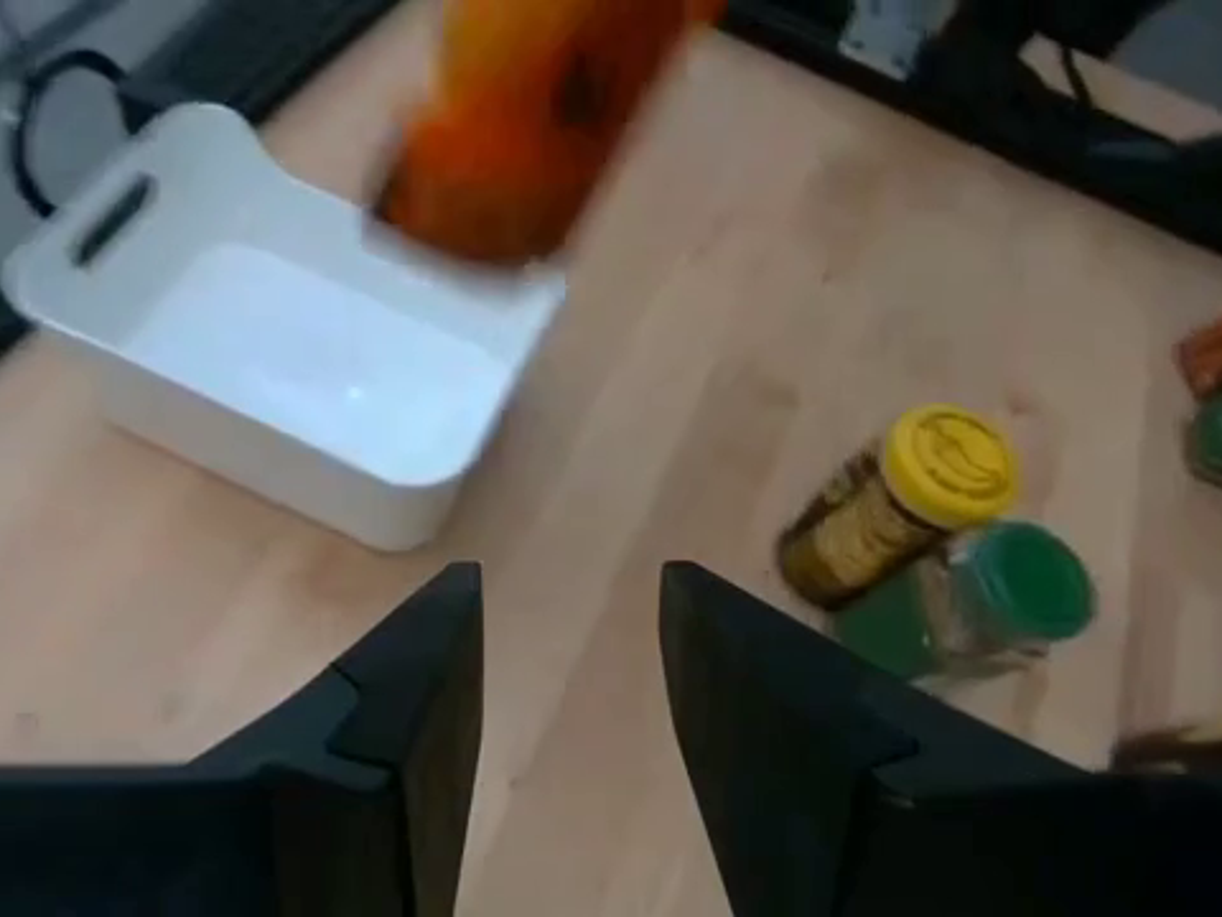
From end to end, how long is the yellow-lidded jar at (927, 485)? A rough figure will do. Roughly 11 centimeters.
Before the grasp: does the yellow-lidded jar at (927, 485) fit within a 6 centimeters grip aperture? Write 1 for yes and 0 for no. 1
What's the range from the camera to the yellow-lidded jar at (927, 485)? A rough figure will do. Roughly 30 centimeters.
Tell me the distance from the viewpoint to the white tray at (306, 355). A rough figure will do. Roughly 41 centimeters.
